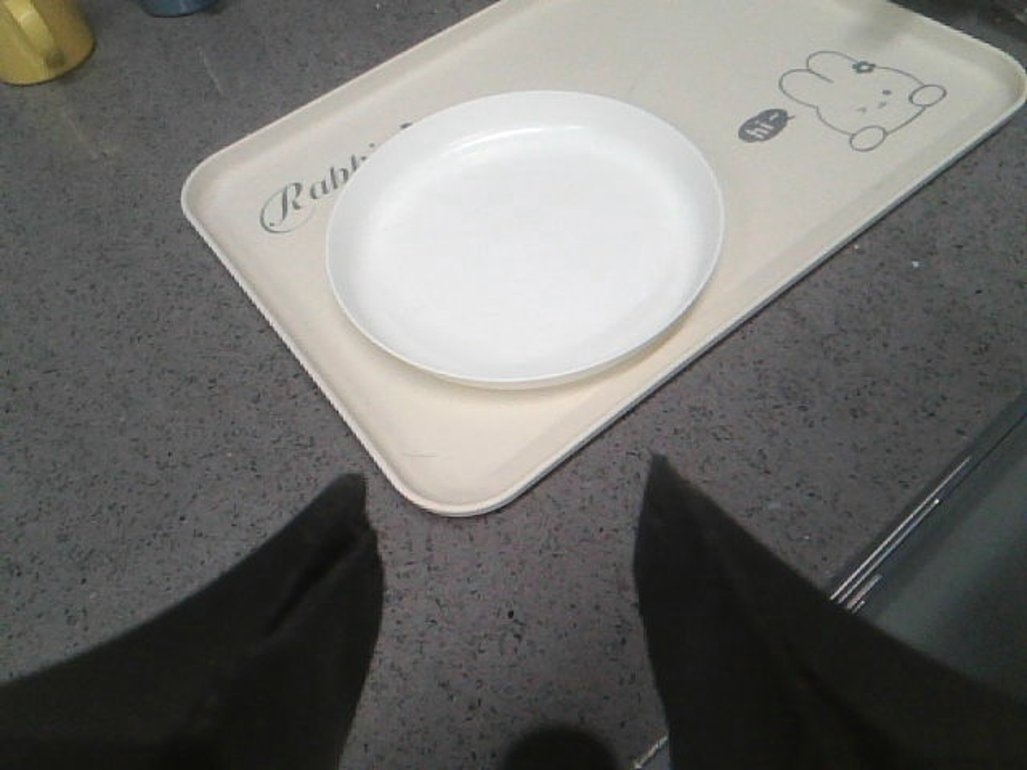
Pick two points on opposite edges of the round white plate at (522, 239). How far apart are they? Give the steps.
Physical span ≈ 18.0 cm
Opposite edges: (328, 239), (719, 239)
Span in pixels = 719 − 328 = 391 px
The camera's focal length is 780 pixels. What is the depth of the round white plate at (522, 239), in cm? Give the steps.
Depth = focal length × physical span ÷ span in pixels = 780 × 18.0 ÷ 391 = 35.9 cm
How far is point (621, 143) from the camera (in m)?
0.402
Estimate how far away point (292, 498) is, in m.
0.314
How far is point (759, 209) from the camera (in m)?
0.373
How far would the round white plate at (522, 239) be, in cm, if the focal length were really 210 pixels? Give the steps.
Depth = focal length × physical span ÷ span in pixels = 210 × 18.0 ÷ 391 = 9.7 cm
